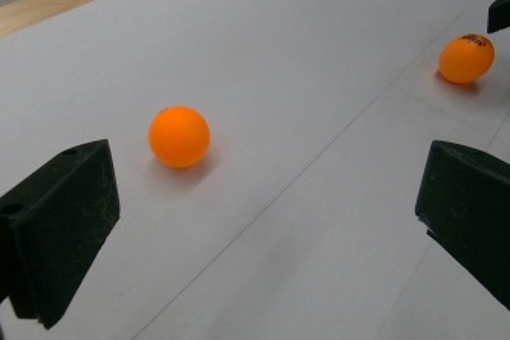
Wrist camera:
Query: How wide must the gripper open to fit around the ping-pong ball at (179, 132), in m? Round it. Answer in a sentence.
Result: Side to side, the width of the ping-pong ball at (179, 132) is about 0.04 m.
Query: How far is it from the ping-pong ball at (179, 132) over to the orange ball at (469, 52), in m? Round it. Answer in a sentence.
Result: A straight line from the ping-pong ball at (179, 132) to the orange ball at (469, 52) would be 0.25 m long.
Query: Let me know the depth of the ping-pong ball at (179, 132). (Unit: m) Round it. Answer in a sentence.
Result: The ping-pong ball at (179, 132) appears at a camera distance of 0.20 m.
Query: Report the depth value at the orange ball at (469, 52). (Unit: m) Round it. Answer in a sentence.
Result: The depth at the orange ball at (469, 52) is 0.27 m.
